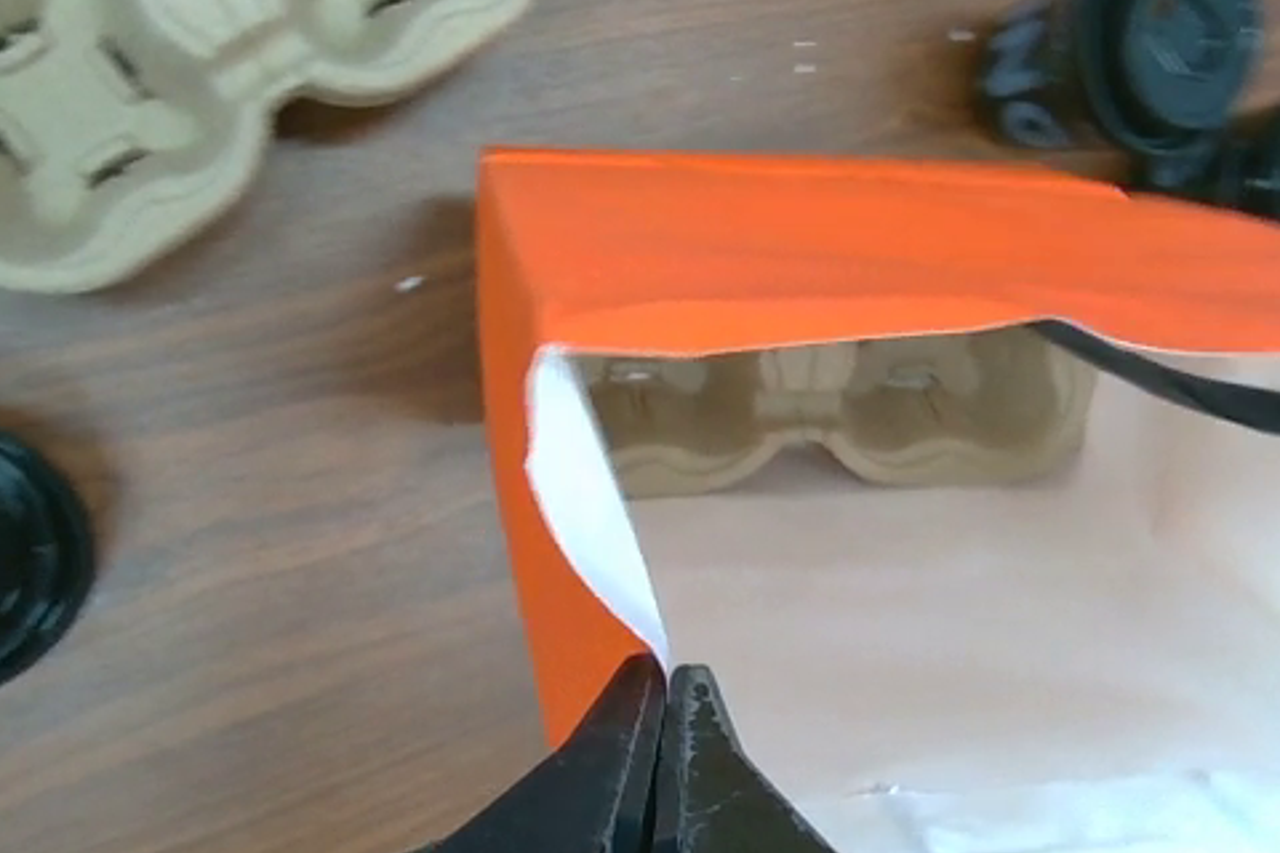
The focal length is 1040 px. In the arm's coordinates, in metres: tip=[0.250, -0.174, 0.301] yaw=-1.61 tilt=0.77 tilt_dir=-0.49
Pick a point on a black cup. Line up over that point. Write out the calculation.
Black cup: at (1132, 57)
Where the gripper would land: (405, 448)
Offset right in the image ≈ 0.256 m
Offset up in the image ≈ 0.152 m
Image right, in the arm's axes = (cos(yaw), sin(yaw)) = (cos(-1.61), sin(-1.61)) = (-0.039, -0.999)
Image up, in the arm's axes = (-sin(yaw), cos(yaw)) = (0.999, -0.039)
Move = offset right × image right + offset up × image up = 0.256 × (-0.039, -0.999) + 0.152 × (0.999, -0.039) = (0.142, -0.262) m
Goal = tip + move = (0.250, -0.174) + (0.142, -0.262) = (0.392, -0.436) m
Distance to move = √(0.142² + (-0.262)²) = 0.298 m
Lined up before moving (within 0.02 m)? 0.298 ≥ 0.02, so no
